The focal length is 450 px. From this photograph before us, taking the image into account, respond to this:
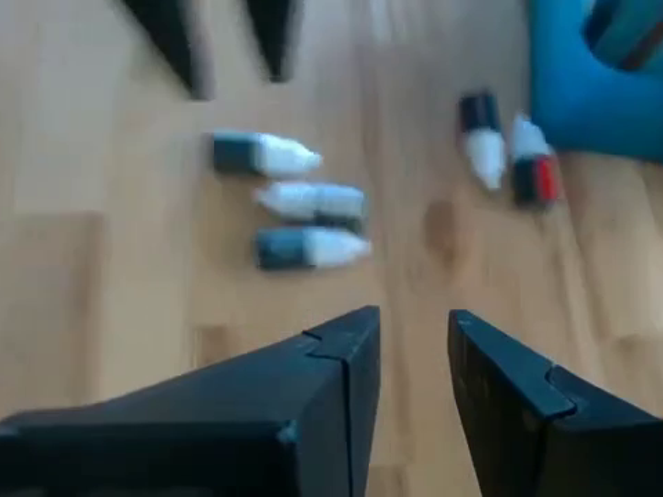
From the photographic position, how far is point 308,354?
73 mm

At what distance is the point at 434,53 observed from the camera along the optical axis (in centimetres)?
23.9

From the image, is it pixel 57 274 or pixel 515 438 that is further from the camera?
pixel 57 274

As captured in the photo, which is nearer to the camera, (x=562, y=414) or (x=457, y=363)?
(x=562, y=414)

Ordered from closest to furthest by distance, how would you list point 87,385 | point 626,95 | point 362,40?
point 626,95 → point 87,385 → point 362,40

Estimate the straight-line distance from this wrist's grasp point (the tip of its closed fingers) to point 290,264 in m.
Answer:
0.09

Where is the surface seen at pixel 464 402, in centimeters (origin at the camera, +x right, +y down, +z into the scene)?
(2.7, 3.1, 8.9)

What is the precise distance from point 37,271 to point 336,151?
0.14 metres

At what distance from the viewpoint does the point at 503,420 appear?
70 mm

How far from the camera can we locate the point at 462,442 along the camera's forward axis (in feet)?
0.60

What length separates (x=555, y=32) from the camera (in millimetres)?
189

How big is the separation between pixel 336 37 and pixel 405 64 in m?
0.04

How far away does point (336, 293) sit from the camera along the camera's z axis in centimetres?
20.2

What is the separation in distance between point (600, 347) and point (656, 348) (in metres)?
0.03

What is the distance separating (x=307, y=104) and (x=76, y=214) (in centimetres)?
12.0

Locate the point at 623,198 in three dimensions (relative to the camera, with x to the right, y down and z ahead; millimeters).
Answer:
(147, -25, 211)

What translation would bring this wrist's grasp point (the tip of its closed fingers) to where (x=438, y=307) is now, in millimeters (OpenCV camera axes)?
(27, 8, 91)

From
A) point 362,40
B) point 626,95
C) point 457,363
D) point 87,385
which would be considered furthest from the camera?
point 362,40

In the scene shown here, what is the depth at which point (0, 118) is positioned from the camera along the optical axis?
0.23m

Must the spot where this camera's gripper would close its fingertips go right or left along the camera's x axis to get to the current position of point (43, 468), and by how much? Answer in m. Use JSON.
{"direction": "left", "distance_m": 0.045}

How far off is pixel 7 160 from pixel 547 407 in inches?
10.00

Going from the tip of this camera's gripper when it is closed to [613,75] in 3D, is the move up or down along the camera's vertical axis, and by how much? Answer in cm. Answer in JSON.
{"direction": "up", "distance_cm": 8.4}

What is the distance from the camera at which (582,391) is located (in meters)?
0.06

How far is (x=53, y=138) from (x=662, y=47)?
0.28 metres

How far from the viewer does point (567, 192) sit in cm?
21.3

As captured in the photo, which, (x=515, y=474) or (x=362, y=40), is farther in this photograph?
(x=362, y=40)

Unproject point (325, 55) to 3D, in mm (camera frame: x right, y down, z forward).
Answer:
(-3, -102, 239)
